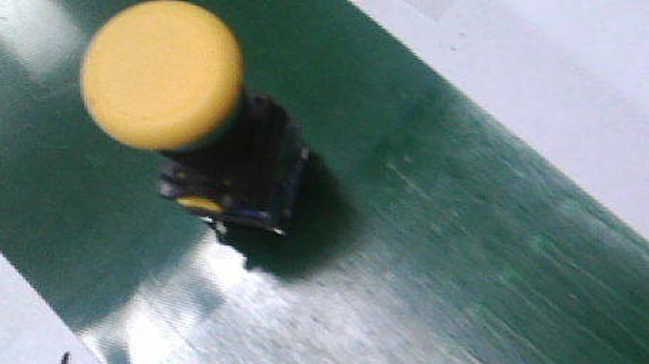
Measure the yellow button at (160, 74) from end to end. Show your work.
Actual size ≈ 3.6 cm
Endpoints: (82, 74), (242, 74)
Size in pixels = 242 − 82 = 160 px
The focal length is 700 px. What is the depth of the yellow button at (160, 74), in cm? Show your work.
Distance = focal length × actual size ÷ size in pixels = 700 × 3.6 ÷ 160 = 15.8 cm
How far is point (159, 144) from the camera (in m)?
0.16
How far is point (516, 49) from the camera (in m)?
0.33
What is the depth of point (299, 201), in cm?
23.2
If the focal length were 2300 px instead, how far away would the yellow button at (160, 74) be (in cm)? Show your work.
Distance = focal length × actual size ÷ size in pixels = 2300 × 3.6 ÷ 160 = 51.8 cm
